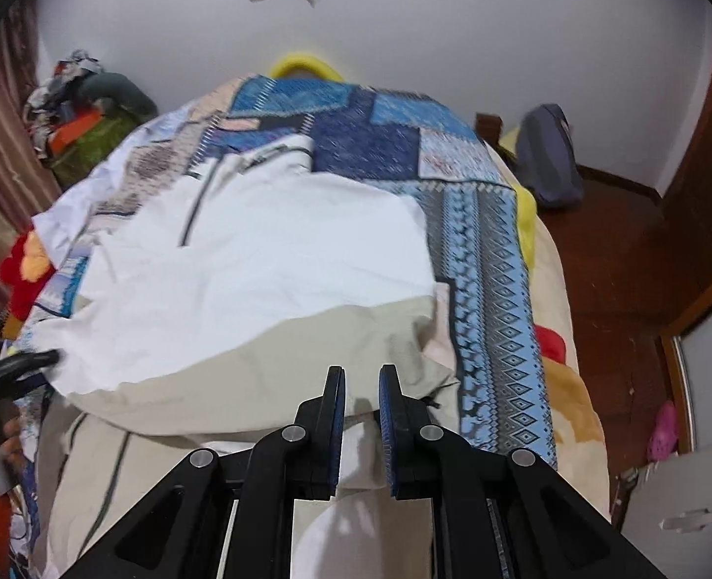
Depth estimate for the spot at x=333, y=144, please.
Approximately 39.5 cm
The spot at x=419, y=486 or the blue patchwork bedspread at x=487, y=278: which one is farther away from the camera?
The blue patchwork bedspread at x=487, y=278
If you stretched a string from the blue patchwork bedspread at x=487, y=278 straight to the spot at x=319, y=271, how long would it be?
Approximately 15.6 cm
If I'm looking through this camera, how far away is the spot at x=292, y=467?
Approximately 6.7 cm
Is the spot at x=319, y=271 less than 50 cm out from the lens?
Yes
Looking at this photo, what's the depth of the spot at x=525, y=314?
Approximately 24.4 cm
